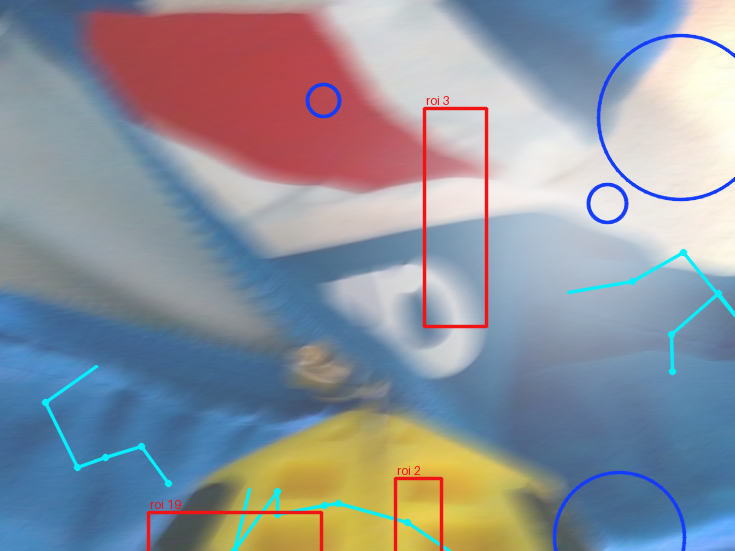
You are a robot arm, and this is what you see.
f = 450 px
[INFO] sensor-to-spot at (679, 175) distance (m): 0.256
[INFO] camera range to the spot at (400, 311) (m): 0.169
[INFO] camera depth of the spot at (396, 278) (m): 0.176
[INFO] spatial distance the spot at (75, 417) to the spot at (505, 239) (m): 0.170
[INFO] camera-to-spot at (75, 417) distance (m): 0.143
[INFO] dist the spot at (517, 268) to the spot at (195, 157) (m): 0.147
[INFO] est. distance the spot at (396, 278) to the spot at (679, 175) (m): 0.196
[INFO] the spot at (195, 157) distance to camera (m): 0.196
